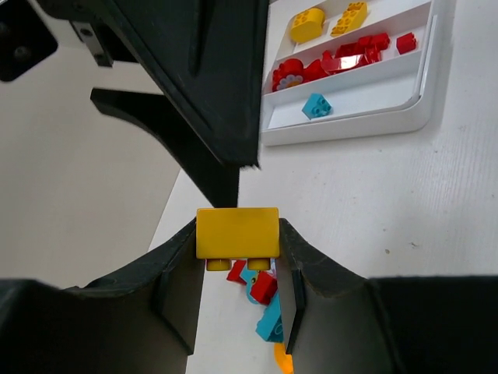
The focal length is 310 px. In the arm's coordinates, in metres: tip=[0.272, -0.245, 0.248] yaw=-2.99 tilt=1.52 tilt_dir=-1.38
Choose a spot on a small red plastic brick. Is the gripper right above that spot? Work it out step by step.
Small red plastic brick: pixel (263, 290)
Spot straight below the gripper: (402, 311)
Offset right in the picture ≈ -0.121 m
Offset up in the picture ≈ 0.032 m
Picture right, in the arm's axes = (cos(yaw), sin(yaw)) = (cos(-2.99), sin(-2.99)) = (-0.989, -0.151)
Picture up, in the arm's axes = (-sin(yaw), cos(yaw)) = (0.151, -0.989)
Move = offset right * picture right + offset up * picture up = -0.121 * (-0.989, -0.151) + 0.032 * (0.151, -0.989) = (0.125, -0.013) m
New position = tip + move = (0.272, -0.245) + (0.125, -0.013) = (0.397, -0.258) m
Length of the move = sqrt(0.125^2 + (-0.013)^2) = 0.126 m
Lined up (within 0.02 m)? 0.126 >= 0.02, so no
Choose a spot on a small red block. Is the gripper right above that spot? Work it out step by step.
Small red block: pixel (234, 276)
Spot straight below the gripper: (402, 311)
Offset right in the picture ≈ -0.193 m
Offset up in the picture ≈ 0.071 m
Picture right, in the arm's axes = (cos(yaw), sin(yaw)) = (cos(-2.99), sin(-2.99)) = (-0.989, -0.151)
Picture up, in the arm's axes = (-sin(yaw), cos(yaw)) = (0.151, -0.989)
Move = offset right * picture right + offset up * picture up = -0.193 * (-0.989, -0.151) + 0.071 * (0.151, -0.989) = (0.202, -0.041) m
New position = tip + move = (0.272, -0.245) + (0.202, -0.041) = (0.474, -0.286) m
Length of the move = sqrt(0.202^2 + (-0.041)^2) = 0.206 m
Lined up (within 0.02 m)? 0.206 >= 0.02, so no
